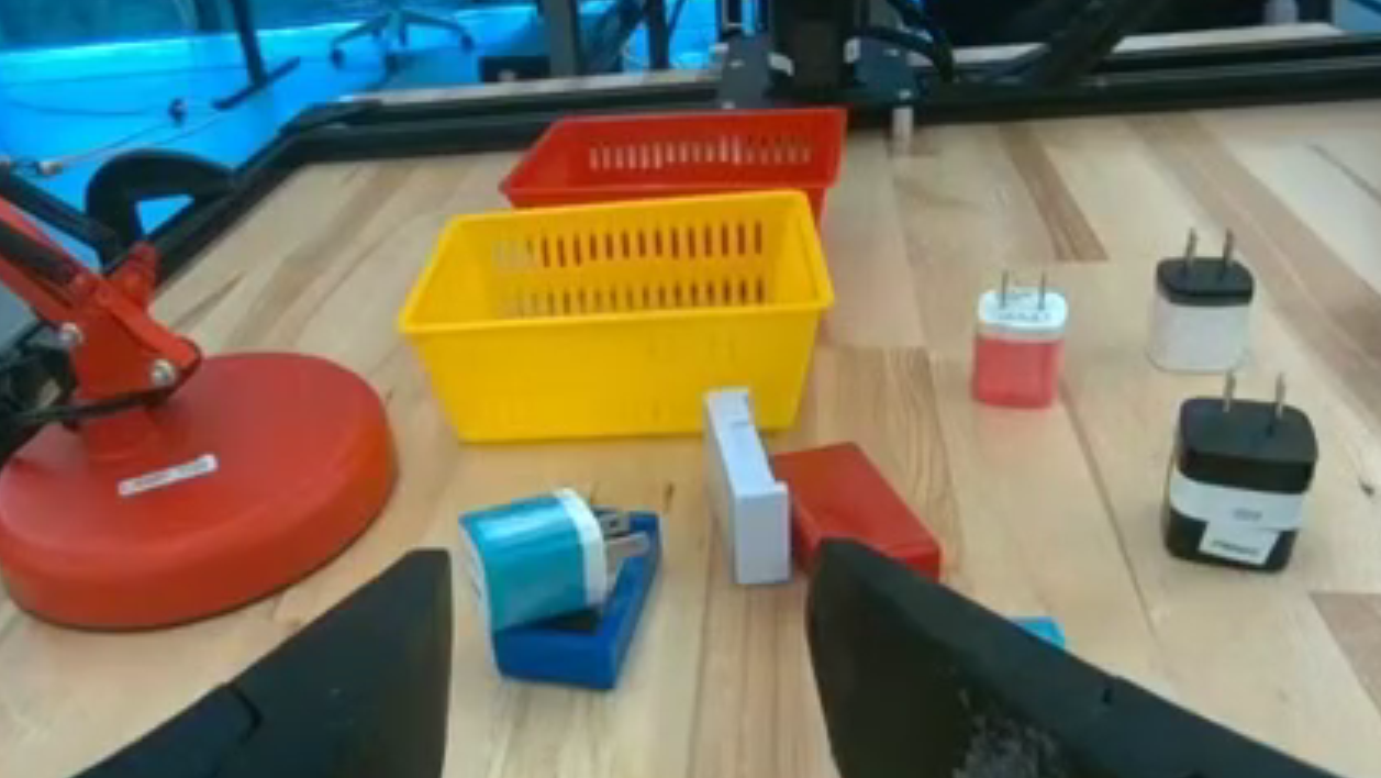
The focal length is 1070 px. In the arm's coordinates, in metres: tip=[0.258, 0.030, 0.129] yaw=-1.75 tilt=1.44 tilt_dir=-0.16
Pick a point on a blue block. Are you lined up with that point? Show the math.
Blue block: at (548, 651)
Where the gripper would land if lowered straight down: below the picture
Error right in the picture ≈ -0.026 m
Error up in the picture ≈ 0.139 m
Picture right, in the arm's axes = (cos(yaw), sin(yaw)) = (cos(-1.75), sin(-1.75)) = (-0.178, -0.984)
Picture up, in the arm's axes = (-sin(yaw), cos(yaw)) = (0.984, -0.178)
Move = error right × picture right + error up × picture up = -0.026 × (-0.178, -0.984) + 0.139 × (0.984, -0.178) = (0.141, 0.001) m
Target = tip + move = (0.258, 0.030) + (0.141, 0.001) = (0.399, 0.031) m
Length of the move = √(0.141² + 0.001²) = 0.141 m
Lined up (within 0.02 m)? 0.141 ≥ 0.02, so no
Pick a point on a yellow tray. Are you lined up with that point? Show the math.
Yellow tray: at (621, 347)
Where the gripper would land if lowered straight down: below the picture
Error right in the picture ≈ 0.003 m
Error up in the picture ≈ 0.248 m
Picture right, in the arm's axes = (cos(yaw), sin(yaw)) = (cos(-1.75), sin(-1.75)) = (-0.178, -0.984)
Picture up, in the arm's axes = (-sin(yaw), cos(yaw)) = (0.984, -0.178)
Move = error right × picture right + error up × picture up = 0.003 × (-0.178, -0.984) + 0.248 × (0.984, -0.178) = (0.243, -0.047) m
Target = tip + move = (0.258, 0.030) + (0.243, -0.047) = (0.501, -0.017) m
Length of the move = √(0.243² + (-0.047)²) = 0.248 m
Lined up (within 0.02 m)? 0.248 ≥ 0.02, so no
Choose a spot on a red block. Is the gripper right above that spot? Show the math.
Red block: at (848, 506)
Where the gripper would land if lowered straight down: below the picture
Error right in the picture ≈ 0.067 m
Error up in the picture ≈ 0.186 m
Picture right, in the arm's axes = (cos(yaw), sin(yaw)) = (cos(-1.75), sin(-1.75)) = (-0.178, -0.984)
Picture up, in the arm's axes = (-sin(yaw), cos(yaw)) = (0.984, -0.178)
Move = error right × picture right + error up × picture up = 0.067 × (-0.178, -0.984) + 0.186 × (0.984, -0.178) = (0.171, -0.099) m
Target = tip + move = (0.258, 0.030) + (0.171, -0.099) = (0.429, -0.069) m
Length of the move = √(0.171² + (-0.099)²) = 0.198 m
Lined up (within 0.02 m)? 0.198 ≥ 0.02, so no
